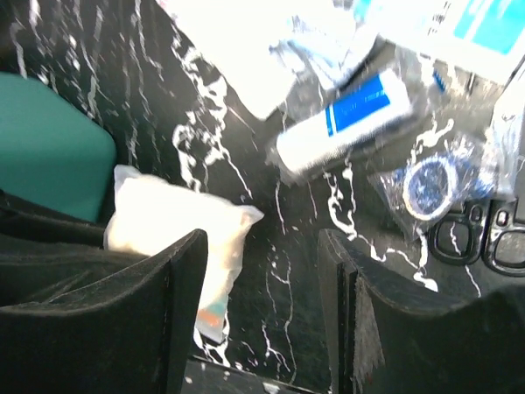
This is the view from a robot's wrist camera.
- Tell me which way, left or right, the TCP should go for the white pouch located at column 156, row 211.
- left
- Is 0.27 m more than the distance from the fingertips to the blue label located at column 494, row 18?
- Yes
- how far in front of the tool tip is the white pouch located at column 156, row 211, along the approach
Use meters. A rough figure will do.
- I'd say 0.03 m.
